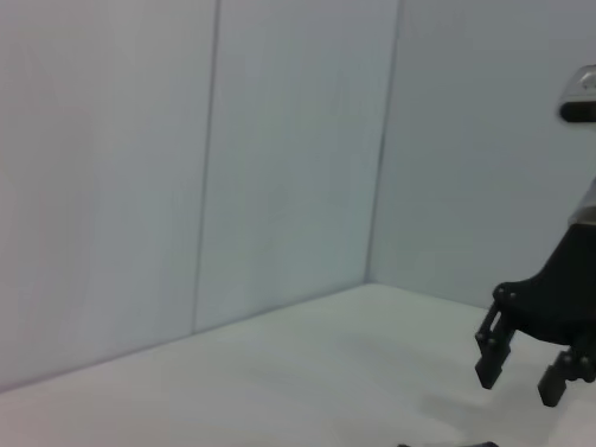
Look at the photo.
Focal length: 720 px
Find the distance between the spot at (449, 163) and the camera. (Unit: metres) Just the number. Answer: 1.016
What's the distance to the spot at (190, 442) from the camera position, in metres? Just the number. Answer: 0.525
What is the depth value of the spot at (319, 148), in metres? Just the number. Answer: 0.897
